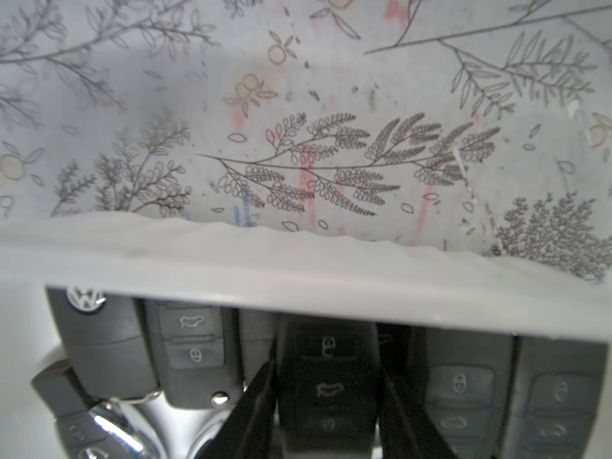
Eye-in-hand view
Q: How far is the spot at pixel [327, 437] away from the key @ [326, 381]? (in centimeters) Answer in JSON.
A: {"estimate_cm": 1.7}
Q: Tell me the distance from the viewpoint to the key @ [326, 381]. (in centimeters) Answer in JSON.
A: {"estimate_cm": 7.8}
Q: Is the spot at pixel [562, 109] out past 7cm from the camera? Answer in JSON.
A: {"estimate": true}
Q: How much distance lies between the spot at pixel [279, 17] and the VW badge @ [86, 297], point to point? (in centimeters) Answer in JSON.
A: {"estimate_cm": 11.2}
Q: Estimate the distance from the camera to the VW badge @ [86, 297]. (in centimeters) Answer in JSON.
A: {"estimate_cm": 9.7}
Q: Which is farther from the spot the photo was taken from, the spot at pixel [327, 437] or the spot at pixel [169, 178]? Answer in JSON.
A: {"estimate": "spot at pixel [169, 178]"}
